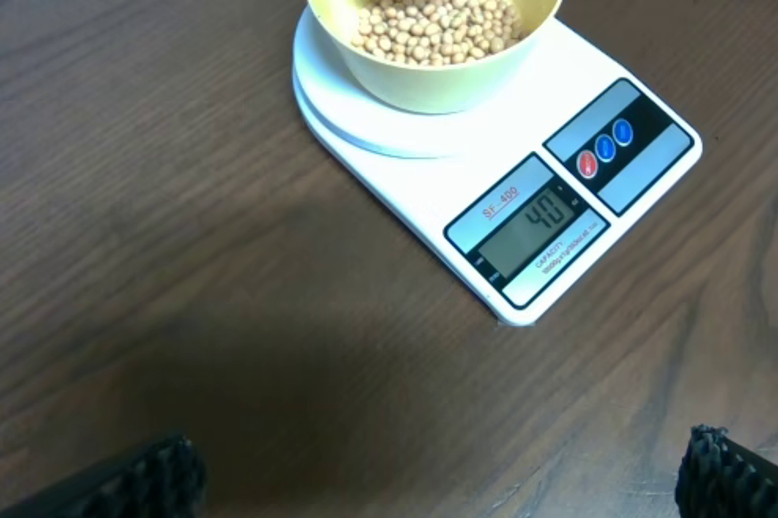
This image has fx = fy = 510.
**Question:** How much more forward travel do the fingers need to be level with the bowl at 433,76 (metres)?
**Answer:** 0.156m more.

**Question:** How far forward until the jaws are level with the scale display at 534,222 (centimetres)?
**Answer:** Something like 17.0cm.

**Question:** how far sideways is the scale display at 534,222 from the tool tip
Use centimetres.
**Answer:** 4.5cm to the right, more or less.

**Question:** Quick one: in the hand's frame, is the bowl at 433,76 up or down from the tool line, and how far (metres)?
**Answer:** It's 0.057m up.

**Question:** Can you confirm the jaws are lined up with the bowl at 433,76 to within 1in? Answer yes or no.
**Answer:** No.

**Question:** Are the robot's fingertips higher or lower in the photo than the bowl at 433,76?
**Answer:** In the photo, the robot's fingertips appear lower than the bowl at 433,76.

